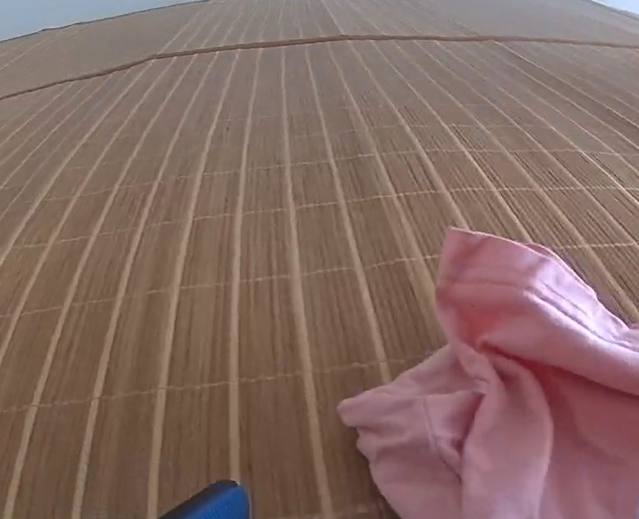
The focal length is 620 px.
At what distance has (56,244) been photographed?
33.1 centimetres

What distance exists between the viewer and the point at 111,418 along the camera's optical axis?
0.702 feet

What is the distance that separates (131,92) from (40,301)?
1.298ft

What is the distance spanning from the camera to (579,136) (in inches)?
16.96

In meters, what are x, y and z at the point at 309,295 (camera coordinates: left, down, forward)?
(0.004, 0.015, 0.267)

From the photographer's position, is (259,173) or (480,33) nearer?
(259,173)

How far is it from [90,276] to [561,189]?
0.267 meters

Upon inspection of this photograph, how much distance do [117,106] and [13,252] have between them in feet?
0.969

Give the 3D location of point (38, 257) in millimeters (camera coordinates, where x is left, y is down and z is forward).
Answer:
(158, -6, 321)

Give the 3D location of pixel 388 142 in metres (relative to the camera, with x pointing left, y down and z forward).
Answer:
(-0.045, -0.080, 0.417)

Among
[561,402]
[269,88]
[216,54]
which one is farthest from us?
[216,54]

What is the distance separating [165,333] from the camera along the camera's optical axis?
0.831 feet

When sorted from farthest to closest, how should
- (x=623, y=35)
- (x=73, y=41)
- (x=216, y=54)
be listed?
(x=73, y=41) > (x=623, y=35) > (x=216, y=54)

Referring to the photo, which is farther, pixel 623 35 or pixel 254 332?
pixel 623 35

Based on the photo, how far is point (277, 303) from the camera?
264mm

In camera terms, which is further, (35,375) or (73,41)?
(73,41)

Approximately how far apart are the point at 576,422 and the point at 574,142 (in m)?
0.298

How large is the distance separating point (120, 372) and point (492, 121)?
33.8cm

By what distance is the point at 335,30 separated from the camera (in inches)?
33.53

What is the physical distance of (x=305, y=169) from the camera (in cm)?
38.5

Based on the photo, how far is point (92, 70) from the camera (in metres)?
0.778

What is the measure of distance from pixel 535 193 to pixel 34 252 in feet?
0.945

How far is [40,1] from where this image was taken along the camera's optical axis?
154.1 centimetres
